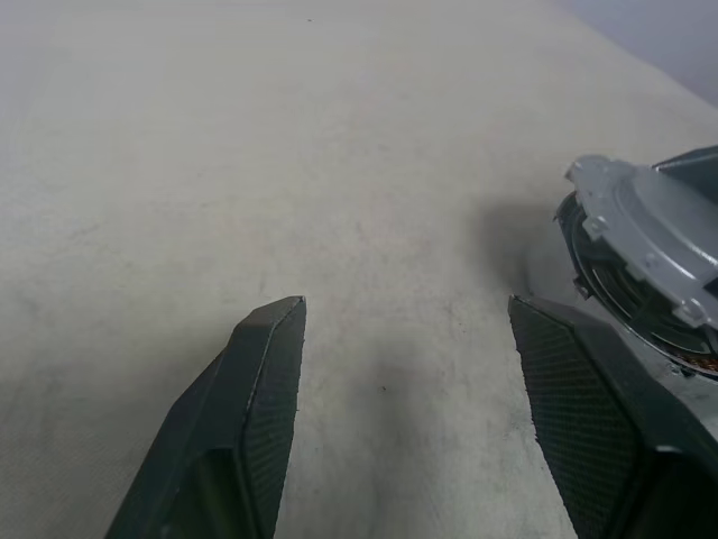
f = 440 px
The surface at column 489, row 302 or the lid at column 650, row 240: which one is nearer the camera? Use a full sentence. Between the surface at column 489, row 302 and the lid at column 650, row 240, the one closer to the camera is the lid at column 650, row 240.
Estimate how far from the lens the surface at column 226, row 281 is. Use a full sentence. The estimated depth of the surface at column 226, row 281 from the camera is 13.6 centimetres.
Distance, the lid at column 650, row 240 to the surface at column 226, row 281? Use a full sentence. The 3D distance between the lid at column 650, row 240 and the surface at column 226, row 281 comes to 12.3 centimetres.
Give the 3D distance separating the surface at column 340, row 371 and the surface at column 392, row 280. Use a full sentence. The estimated distance from the surface at column 392, row 280 to the surface at column 340, row 371 is 4.2 centimetres.
